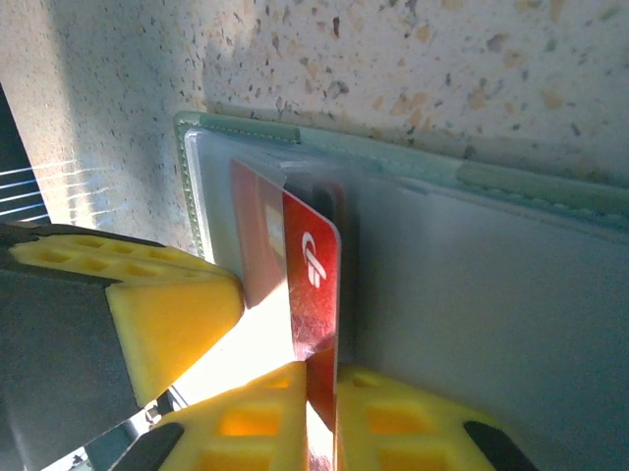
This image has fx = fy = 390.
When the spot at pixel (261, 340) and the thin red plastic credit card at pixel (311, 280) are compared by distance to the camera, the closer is the thin red plastic credit card at pixel (311, 280).
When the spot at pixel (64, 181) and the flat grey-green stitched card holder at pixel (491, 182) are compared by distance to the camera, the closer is the flat grey-green stitched card holder at pixel (491, 182).
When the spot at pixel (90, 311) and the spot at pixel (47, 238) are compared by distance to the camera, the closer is the spot at pixel (90, 311).
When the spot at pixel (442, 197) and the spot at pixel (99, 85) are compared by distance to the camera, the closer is the spot at pixel (442, 197).
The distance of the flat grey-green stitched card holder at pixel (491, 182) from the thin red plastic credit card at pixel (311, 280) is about 4.1 cm.
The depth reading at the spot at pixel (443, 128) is 6.8 cm.
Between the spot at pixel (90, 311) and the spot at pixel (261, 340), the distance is 5.7 cm.
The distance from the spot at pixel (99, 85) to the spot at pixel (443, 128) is 19.4 cm.
